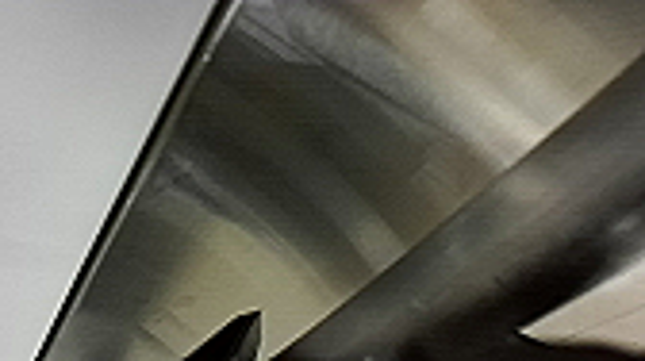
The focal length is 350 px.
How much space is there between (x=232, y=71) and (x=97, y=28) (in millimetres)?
55

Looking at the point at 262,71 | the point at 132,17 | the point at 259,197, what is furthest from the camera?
the point at 259,197

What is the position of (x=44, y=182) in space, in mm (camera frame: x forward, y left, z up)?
(192, 153, -1)

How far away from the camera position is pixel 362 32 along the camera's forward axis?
0.508ft

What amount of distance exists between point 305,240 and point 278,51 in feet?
0.448

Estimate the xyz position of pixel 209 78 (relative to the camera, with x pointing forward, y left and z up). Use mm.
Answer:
(167, 54, 49)

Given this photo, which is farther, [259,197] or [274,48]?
[259,197]

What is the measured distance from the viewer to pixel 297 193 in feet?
0.721

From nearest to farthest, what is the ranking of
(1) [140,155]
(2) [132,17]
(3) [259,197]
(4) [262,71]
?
(2) [132,17], (4) [262,71], (1) [140,155], (3) [259,197]

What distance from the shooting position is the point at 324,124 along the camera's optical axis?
0.603ft

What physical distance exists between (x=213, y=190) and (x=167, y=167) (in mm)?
30

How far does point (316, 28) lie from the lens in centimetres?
15.3

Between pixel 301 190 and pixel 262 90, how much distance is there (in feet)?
0.230

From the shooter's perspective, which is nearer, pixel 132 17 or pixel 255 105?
pixel 132 17

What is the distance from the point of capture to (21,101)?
0.157 metres

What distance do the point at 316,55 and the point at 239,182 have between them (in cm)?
9.3

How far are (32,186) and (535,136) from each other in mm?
271

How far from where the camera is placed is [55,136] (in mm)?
171

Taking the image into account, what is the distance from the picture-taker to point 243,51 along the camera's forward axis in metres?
0.158

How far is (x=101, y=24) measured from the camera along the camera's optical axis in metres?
0.138

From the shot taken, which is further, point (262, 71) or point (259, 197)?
point (259, 197)

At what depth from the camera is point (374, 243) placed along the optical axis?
0.245 metres

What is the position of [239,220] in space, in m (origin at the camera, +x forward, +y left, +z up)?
(0.237, 0.056, -0.028)
